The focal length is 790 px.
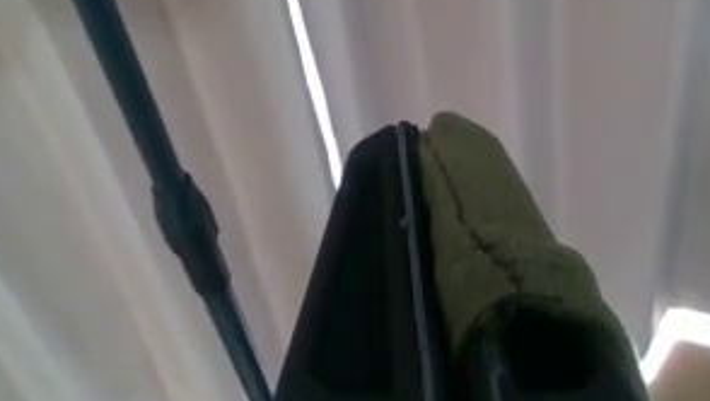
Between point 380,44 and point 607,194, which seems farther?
point 607,194

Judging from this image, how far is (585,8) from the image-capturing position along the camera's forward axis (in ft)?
2.551

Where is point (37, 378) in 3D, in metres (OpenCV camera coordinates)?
(-0.421, 0.235, 1.042)

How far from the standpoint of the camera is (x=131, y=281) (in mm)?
925

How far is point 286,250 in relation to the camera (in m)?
0.939

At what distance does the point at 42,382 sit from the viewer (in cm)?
104.4

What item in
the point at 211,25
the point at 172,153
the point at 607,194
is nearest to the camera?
the point at 172,153

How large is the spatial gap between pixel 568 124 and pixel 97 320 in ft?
2.022

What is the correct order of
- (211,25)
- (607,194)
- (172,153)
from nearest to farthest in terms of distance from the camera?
1. (172,153)
2. (211,25)
3. (607,194)

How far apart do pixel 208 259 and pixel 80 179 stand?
37.6 cm

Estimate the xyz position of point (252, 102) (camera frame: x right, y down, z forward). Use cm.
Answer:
(-10.2, -9.8, 77.7)

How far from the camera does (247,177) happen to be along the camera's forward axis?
0.860 meters

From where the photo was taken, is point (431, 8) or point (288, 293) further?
point (288, 293)

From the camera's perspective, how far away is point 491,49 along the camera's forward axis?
0.774 meters

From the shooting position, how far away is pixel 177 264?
89.6 cm

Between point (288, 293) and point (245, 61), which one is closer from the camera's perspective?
point (245, 61)

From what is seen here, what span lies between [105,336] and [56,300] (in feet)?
0.319

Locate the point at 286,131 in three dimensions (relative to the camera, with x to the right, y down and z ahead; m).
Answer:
(-0.070, -0.071, 0.799)

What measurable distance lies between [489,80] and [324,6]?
19.7 cm

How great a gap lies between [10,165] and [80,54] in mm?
169

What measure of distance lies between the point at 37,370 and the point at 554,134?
0.718 metres

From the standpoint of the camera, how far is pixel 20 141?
773mm

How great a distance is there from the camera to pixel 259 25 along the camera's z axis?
0.709 meters
